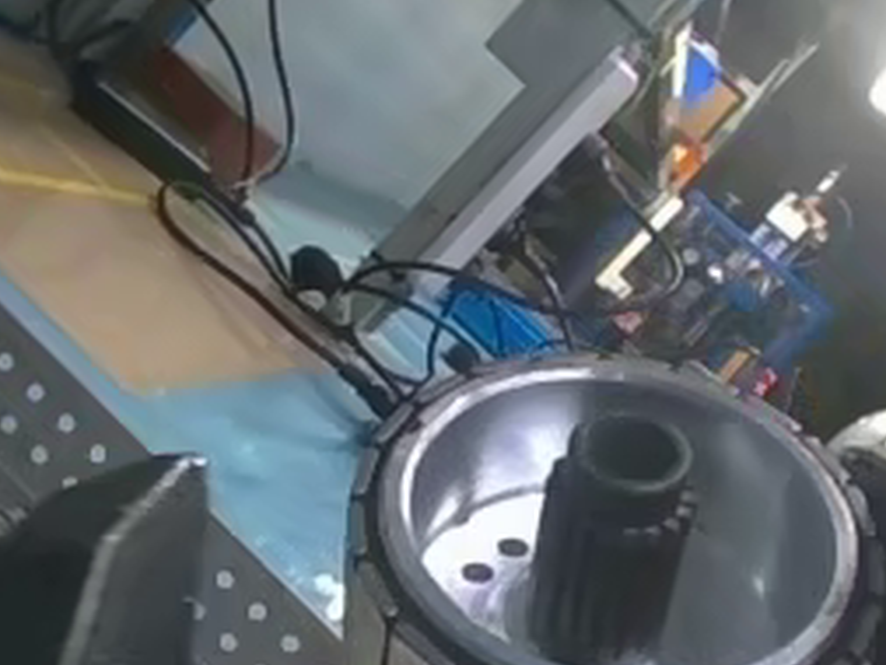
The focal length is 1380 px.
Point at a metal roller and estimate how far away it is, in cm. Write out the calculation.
Pixel: (618, 579)
Endpoints: (349, 627), (863, 652)
Span in pixels = √((863 - 349)² + (652 - 627)²) = 515 px
Physical span ≈ 3.6 cm
Depth = focal length × physical span / span in pixels = 1380 × 3.6 / 515 = 9.6 cm
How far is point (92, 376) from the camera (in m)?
0.540
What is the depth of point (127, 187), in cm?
92.0
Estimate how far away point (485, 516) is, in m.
0.108
